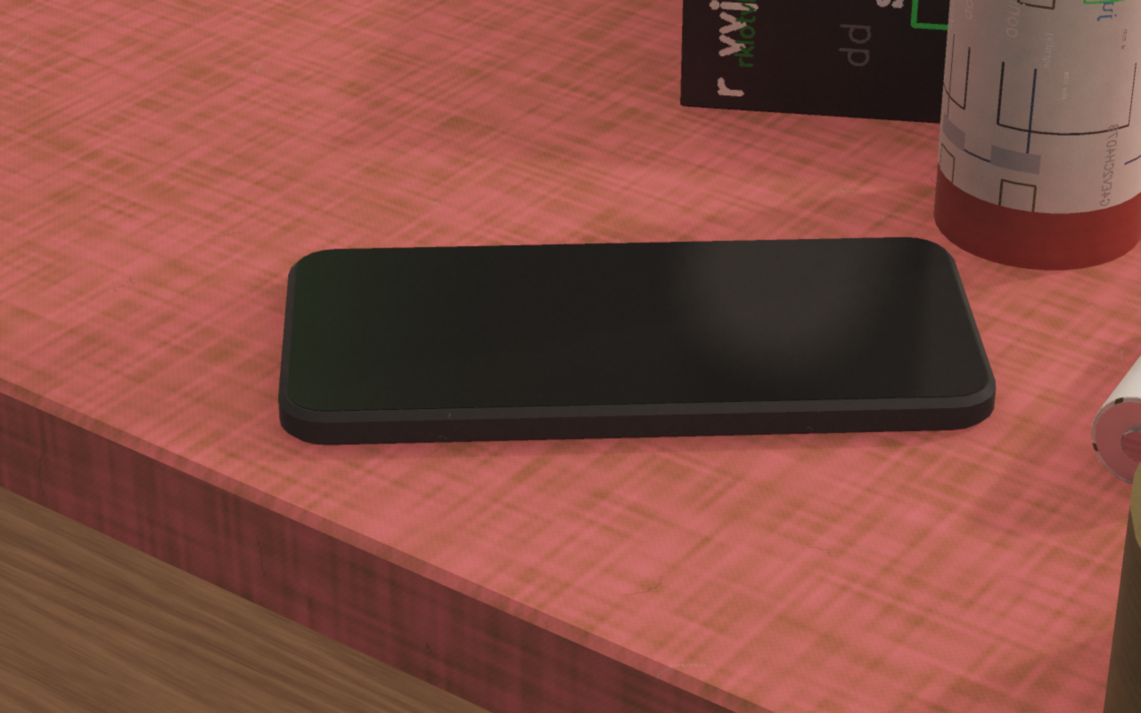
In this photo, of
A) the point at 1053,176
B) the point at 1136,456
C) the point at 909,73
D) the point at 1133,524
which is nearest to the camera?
the point at 1133,524

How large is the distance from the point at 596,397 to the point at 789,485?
0.147 feet

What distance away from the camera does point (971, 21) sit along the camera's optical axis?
24.47 inches

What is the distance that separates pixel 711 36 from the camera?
70.1 centimetres

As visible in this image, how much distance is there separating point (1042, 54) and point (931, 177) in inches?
2.85

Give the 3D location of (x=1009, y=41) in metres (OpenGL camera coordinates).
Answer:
(0.097, 0.070, -0.615)

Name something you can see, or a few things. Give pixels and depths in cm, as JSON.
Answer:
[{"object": "phone", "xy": [629, 341], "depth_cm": 59.6}]

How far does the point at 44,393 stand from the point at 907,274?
0.192 meters

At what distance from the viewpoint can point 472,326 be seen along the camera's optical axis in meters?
0.601

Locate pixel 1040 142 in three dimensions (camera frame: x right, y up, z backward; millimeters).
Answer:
(106, 48, -623)

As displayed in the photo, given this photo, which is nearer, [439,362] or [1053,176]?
[439,362]

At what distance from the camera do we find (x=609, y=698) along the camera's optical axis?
52.2 centimetres

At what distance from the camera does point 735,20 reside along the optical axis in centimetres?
69.8

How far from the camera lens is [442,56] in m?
0.739

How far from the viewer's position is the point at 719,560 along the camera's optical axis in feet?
1.774

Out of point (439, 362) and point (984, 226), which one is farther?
point (984, 226)

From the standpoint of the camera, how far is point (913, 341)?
59.6cm
